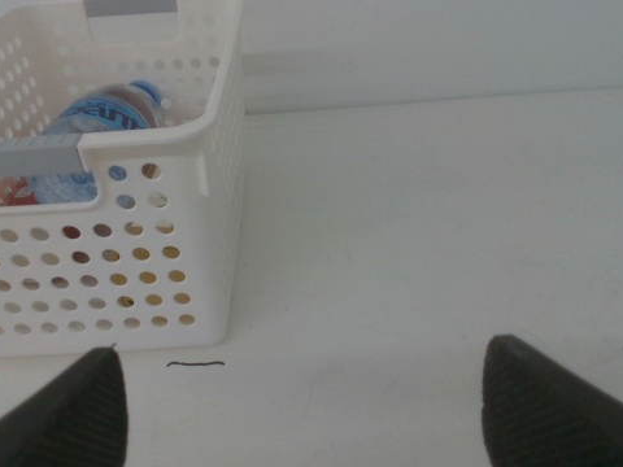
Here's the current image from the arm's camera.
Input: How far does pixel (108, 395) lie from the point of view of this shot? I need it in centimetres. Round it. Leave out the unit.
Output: 11
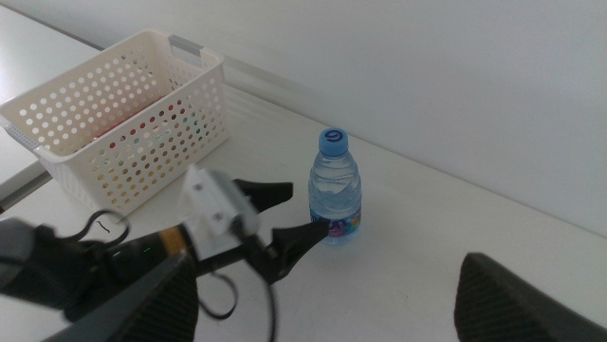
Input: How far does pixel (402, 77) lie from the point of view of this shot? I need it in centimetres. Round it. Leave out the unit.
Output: 59
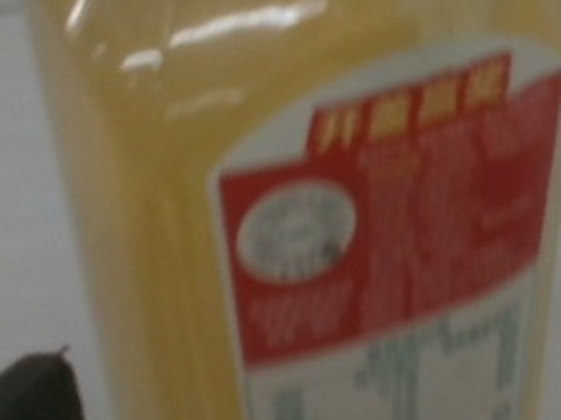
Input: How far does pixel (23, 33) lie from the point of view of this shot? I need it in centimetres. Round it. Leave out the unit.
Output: 35
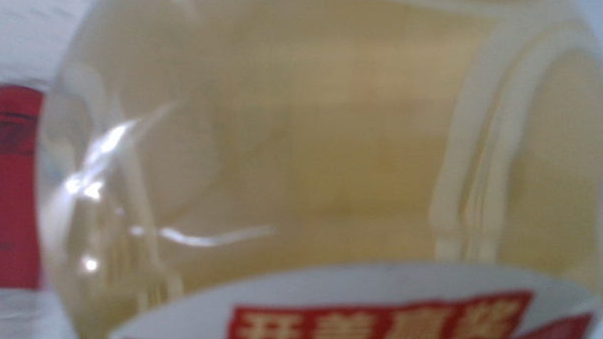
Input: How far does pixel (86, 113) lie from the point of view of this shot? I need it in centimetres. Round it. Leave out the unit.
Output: 27
